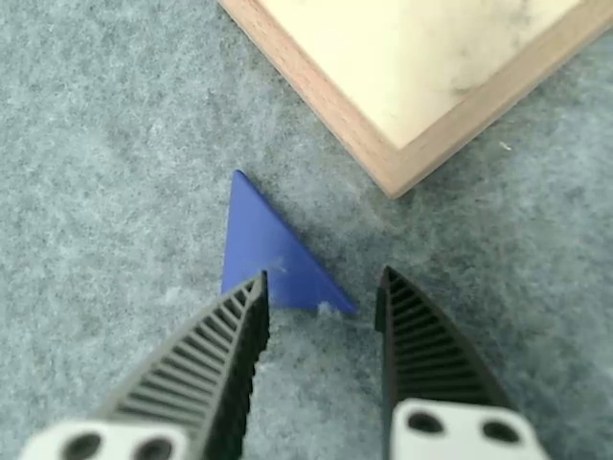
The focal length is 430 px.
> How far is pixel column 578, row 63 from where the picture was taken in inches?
5.2
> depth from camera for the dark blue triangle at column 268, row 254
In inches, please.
5.6
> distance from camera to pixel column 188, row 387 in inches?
3.4
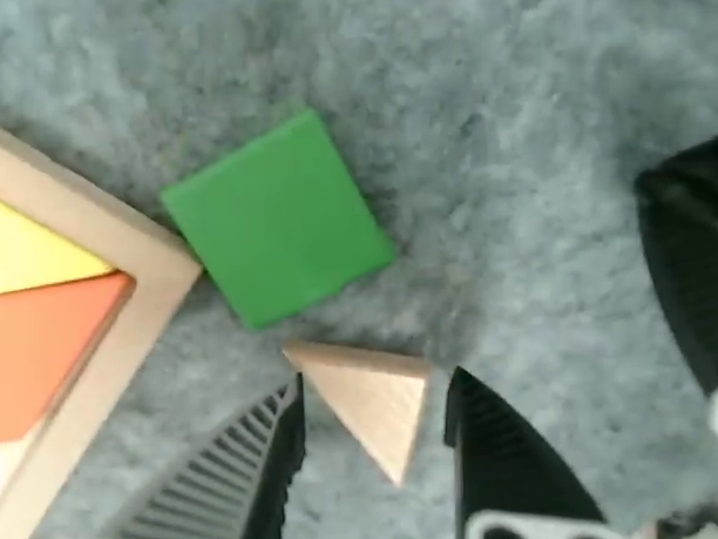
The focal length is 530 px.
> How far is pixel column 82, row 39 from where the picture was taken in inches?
3.7
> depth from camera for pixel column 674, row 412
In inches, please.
5.7
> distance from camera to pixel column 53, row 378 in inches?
4.9
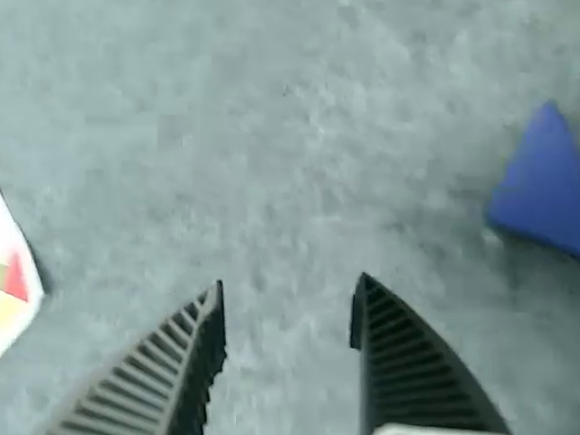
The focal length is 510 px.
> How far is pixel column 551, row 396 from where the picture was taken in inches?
7.1
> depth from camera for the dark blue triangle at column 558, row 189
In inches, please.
7.1
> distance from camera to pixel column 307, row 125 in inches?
8.8
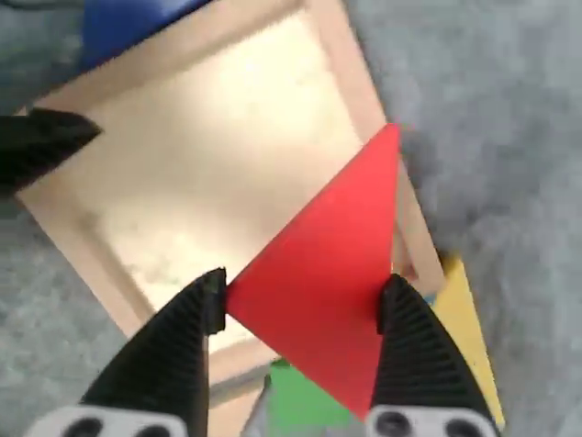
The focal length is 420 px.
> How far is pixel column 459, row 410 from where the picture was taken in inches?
3.0
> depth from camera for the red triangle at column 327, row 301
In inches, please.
4.9
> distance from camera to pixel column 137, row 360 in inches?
3.4
